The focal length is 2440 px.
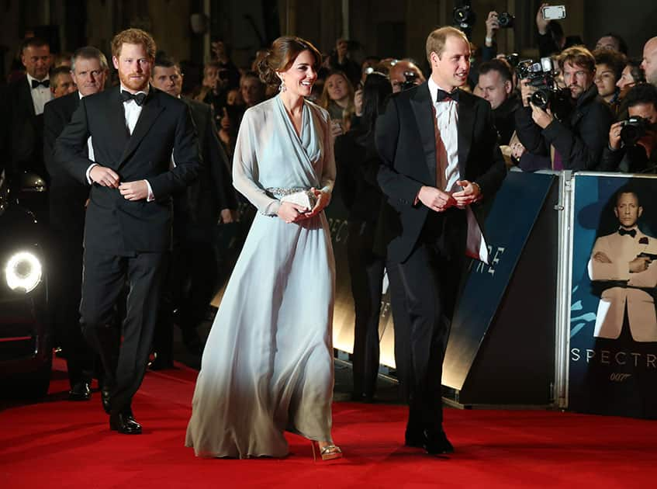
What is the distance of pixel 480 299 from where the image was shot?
50.9 feet

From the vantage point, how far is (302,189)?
12.4 metres

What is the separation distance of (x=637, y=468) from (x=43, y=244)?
201 inches

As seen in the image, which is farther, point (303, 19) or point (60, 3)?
point (60, 3)

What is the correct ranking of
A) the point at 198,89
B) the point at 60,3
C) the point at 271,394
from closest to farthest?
the point at 271,394 < the point at 198,89 < the point at 60,3

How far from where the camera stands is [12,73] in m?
28.6

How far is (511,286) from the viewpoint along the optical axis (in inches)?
600

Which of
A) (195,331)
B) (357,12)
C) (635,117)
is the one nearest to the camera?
(635,117)

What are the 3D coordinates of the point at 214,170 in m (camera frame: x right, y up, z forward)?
(-0.84, 0.55, 18.08)

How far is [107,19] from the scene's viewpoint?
45100 mm

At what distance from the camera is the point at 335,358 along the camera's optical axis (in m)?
19.2

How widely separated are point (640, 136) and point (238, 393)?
371 cm

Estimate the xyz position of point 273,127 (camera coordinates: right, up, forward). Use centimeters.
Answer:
(-28, 60, 1249)

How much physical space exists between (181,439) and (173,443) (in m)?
0.21

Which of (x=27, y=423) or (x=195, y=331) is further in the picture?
(x=195, y=331)

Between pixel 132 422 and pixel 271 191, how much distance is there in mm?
1923

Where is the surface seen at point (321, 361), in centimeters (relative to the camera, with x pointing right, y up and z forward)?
(-4, -59, 1236)

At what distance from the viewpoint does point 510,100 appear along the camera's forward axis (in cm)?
1815

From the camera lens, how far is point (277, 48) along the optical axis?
12.4 metres

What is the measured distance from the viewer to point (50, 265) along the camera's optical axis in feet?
53.1

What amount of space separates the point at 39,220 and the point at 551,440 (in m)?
4.30

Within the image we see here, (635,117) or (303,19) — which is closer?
(635,117)

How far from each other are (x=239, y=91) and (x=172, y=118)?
35.5 ft
